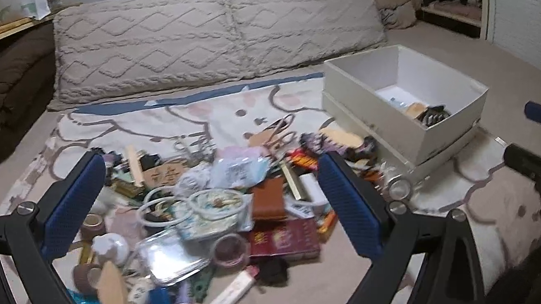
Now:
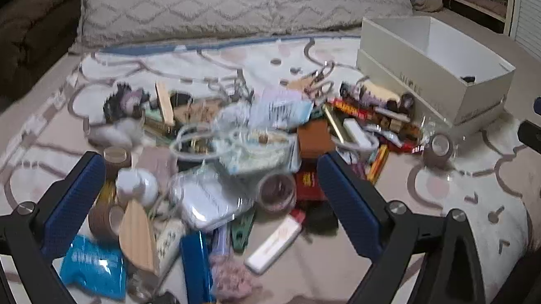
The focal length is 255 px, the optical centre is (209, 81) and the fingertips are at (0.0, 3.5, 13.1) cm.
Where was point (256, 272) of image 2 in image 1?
out of view
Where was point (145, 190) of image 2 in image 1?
[118, 251]
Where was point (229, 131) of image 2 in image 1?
[190, 195]
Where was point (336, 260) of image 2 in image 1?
out of view
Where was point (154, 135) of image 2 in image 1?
[126, 197]
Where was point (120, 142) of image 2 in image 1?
[94, 208]
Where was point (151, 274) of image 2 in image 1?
out of view
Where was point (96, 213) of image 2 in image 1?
[79, 272]
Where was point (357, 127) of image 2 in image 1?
[313, 181]
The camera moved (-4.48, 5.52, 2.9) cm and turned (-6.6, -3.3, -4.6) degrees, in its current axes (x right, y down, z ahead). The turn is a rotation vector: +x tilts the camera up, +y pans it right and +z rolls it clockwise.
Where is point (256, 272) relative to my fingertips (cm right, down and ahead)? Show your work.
Match in image 1: out of view, so can't triangulate
Estimated depth ~ 17.9 cm
Right of the camera ~ 4.2 cm
Down from the camera ~ 17.1 cm
From the fingertips = (right, down, depth) - fingertips = (4.2, 17.1, 17.9) - (0.0, 3.5, 13.1) = (4.2, 13.6, 4.8) cm
If I closed now, would that point be between the fingertips? no
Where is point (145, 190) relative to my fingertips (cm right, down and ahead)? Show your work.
Match in image 1: (118, 251)
Lens distortion: too large to triangulate
Estimated depth ~ 25.1 cm
Right of the camera ~ -6.9 cm
Down from the camera ~ 11.7 cm
From the fingertips = (right, down, depth) - fingertips = (-6.9, 11.7, 25.1) - (0.0, 3.5, 13.1) = (-6.9, 8.2, 12.0) cm
If I closed now, would that point be between the fingertips? no
